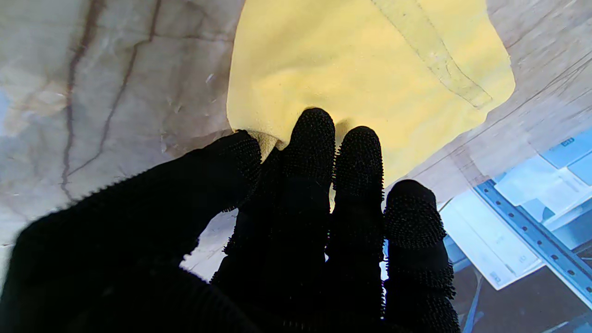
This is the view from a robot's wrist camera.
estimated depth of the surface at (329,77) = 95 mm.
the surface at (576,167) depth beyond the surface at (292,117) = 197 mm.
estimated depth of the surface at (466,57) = 107 mm.
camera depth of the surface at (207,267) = 216 mm.
